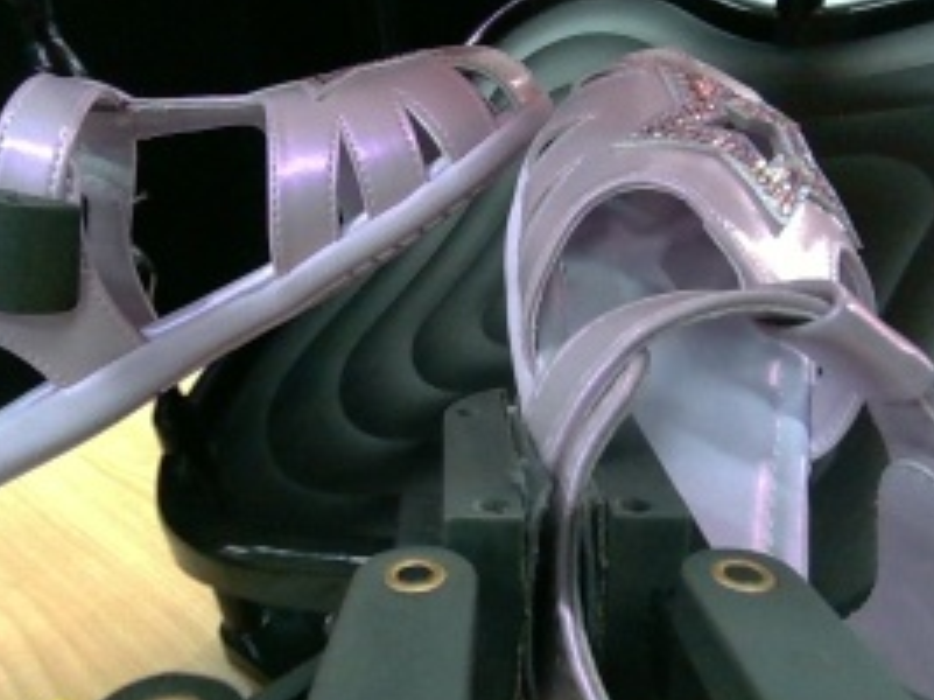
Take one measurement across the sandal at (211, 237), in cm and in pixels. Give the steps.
True size ≈ 6.4 cm
Edge pixels: (128, 95), (264, 328)
Size in pixels = √((264 - 128)² + (328 - 95)²) = 270 px
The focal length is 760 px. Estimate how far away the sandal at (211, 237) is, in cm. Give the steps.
Depth = focal length × true size / size in pixels = 760 × 6.4 / 270 = 18.0 cm
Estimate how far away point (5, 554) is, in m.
0.389
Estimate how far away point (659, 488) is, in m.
0.087
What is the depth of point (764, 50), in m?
0.275
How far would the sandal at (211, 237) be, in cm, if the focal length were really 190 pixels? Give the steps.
Depth = focal length × true size / size in pixels = 190 × 6.4 / 270 = 4.5 cm
